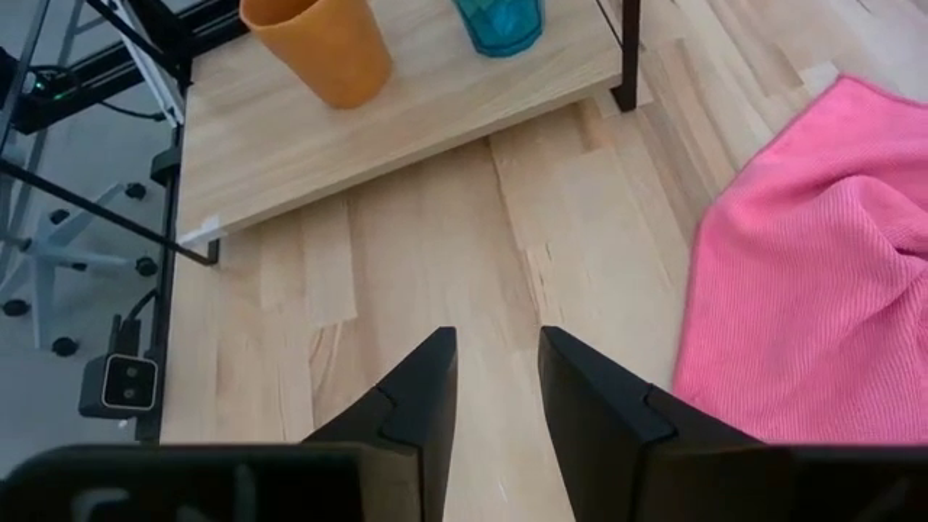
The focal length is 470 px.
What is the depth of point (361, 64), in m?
0.369
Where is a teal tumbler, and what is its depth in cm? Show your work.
Location: (503, 22)
Edge pixels: (467, 29), (541, 29)
Apparent span = 541 - 467 = 74 px
Actual span ≈ 5.8 cm
Distance from the camera = focal length · actual span / apparent span = 470 · 5.8 / 74 = 36.8 cm
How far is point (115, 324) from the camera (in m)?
0.405
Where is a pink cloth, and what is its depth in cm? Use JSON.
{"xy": [804, 361], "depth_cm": 26.1}
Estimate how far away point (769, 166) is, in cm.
31.3
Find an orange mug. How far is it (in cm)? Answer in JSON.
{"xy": [321, 34], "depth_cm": 32.8}
